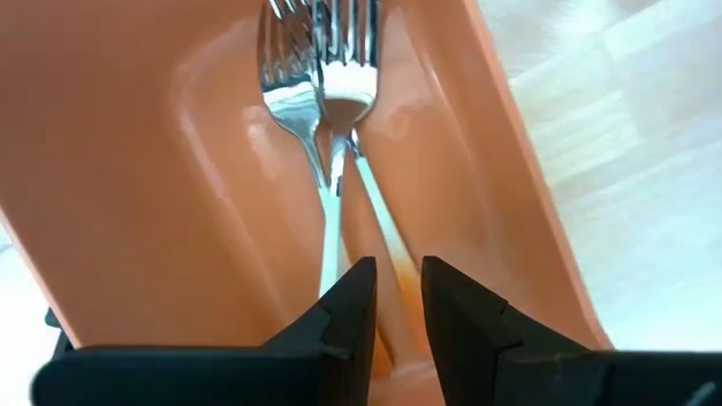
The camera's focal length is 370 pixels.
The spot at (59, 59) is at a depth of 123 mm.
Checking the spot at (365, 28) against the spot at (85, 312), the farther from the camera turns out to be the spot at (365, 28).
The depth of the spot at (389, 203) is 168 mm.
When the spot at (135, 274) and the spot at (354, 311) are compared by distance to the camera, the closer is the spot at (354, 311).
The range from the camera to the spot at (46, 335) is 216 mm.
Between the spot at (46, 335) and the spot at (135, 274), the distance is 141 mm.
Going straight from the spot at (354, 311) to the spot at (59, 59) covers 131 mm.
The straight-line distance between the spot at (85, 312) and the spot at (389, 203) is 117 mm.
